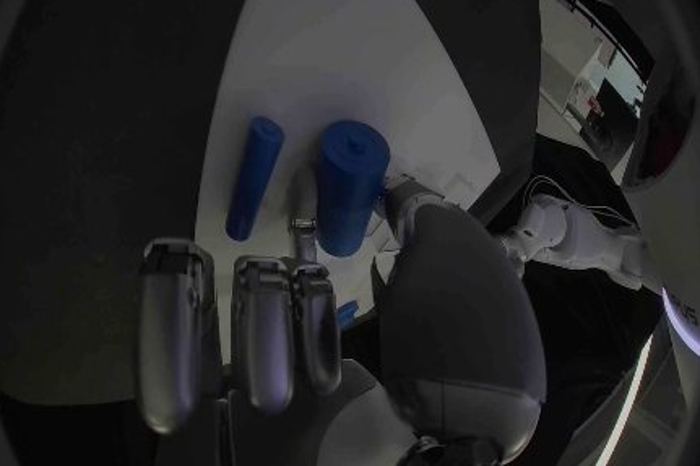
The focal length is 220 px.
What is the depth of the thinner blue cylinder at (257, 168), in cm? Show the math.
Actual size ≈ 4.8 cm
Edges: (239, 241), (270, 119)
Size in the image = √((270 − 239)² + (241 − 119)²) = 126 px
Distance from the camera = focal length × actual size ÷ size in the image = 220 × 4.8 ÷ 126 = 8.4 cm
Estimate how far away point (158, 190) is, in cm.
8.0
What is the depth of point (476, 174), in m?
0.245
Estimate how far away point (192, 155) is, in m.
0.079
